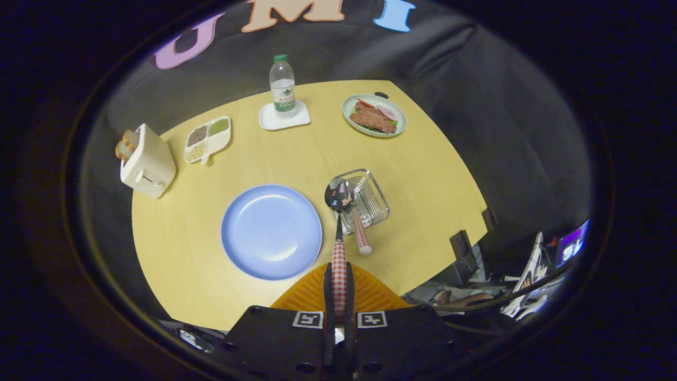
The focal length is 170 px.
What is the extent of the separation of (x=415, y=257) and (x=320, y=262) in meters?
0.214

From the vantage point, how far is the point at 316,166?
41.2 centimetres

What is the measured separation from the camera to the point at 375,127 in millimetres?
448

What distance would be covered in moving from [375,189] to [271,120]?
379 millimetres

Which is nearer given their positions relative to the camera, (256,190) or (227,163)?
(256,190)

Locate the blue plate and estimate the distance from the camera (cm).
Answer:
(271, 231), 33.3 cm

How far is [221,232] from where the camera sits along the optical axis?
0.291 metres

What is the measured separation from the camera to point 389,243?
362 mm

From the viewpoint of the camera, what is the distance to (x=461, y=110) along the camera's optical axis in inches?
26.58

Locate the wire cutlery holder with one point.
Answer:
(365, 200)

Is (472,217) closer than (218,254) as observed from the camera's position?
No

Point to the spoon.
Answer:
(339, 233)

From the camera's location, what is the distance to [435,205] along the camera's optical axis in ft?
1.366

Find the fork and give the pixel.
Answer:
(359, 227)

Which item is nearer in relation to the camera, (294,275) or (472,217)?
(294,275)

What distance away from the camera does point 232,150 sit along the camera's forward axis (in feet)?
1.281

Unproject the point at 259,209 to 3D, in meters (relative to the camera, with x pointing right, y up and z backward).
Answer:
(-0.175, -0.029, -0.341)

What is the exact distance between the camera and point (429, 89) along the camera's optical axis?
0.737m

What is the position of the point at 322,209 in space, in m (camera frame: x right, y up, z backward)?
(-0.042, -0.029, -0.375)

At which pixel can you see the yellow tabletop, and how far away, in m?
[423,174], 0.454 m

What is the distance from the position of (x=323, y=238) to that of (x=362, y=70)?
2.752 ft

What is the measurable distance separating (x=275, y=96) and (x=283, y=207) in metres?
0.330
